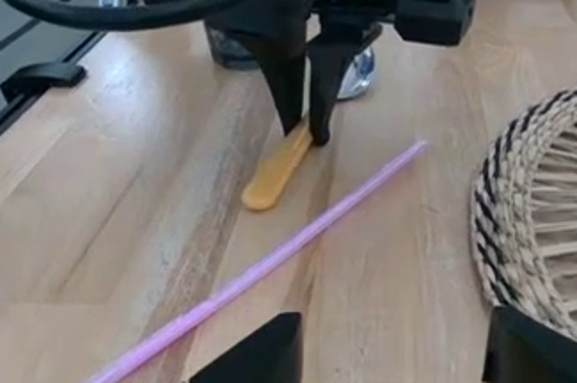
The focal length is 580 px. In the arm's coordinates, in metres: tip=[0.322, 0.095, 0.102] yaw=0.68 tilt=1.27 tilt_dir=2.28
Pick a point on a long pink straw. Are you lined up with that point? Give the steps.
Long pink straw: at (242, 281)
Going straight down, the gripper lands: below the picture
Error right in the picture ≈ -0.063 m
Error up in the picture ≈ 0.127 m
Picture right, in the arm's axes = (cos(yaw), sin(yaw)) = (cos(0.68), sin(0.68)) = (0.778, 0.629)
Picture up, in the arm's axes = (-sin(yaw), cos(yaw)) = (-0.629, 0.778)
Move = error right × picture right + error up × picture up = -0.063 × (0.778, 0.629) + 0.127 × (-0.629, 0.778) = (-0.129, 0.059) m
Goal = tip + move = (0.322, 0.095) + (-0.129, 0.059) = (0.193, 0.154) m
Distance to move = √((-0.129)² + 0.059²) = 0.142 m
Lined up (within 0.02 m)? 0.142 ≥ 0.02, so no
